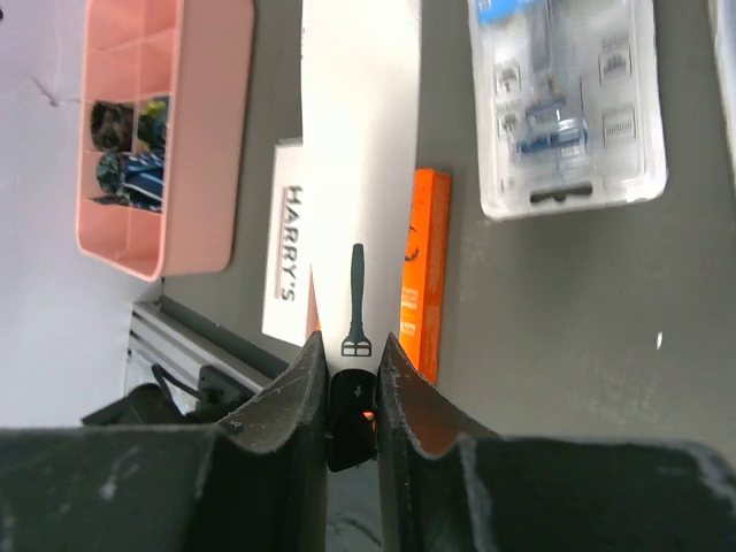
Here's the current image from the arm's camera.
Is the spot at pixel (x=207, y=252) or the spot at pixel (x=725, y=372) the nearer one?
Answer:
the spot at pixel (x=725, y=372)
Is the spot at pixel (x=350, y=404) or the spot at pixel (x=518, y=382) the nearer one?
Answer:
the spot at pixel (x=350, y=404)
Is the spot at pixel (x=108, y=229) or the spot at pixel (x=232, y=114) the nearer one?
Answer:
the spot at pixel (x=232, y=114)
